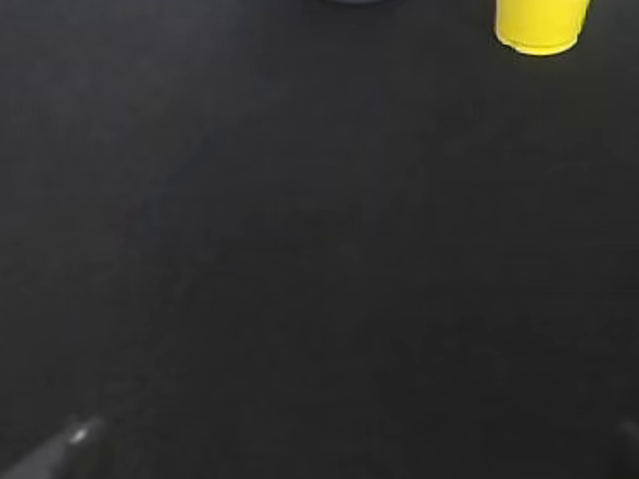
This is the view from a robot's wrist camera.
1. Quick one: the point at (79,97) or the point at (471,318), which is farther out from the camera?
the point at (79,97)
2. Tell me the distance between the point at (320,466) and the point at (213,352).
about 6.7 centimeters
3. Give the depth of the point at (320,466) relative to the camera.
about 30.1 centimeters
4. Find the distance between the point at (213,352) and the camera.
about 33.9 centimeters
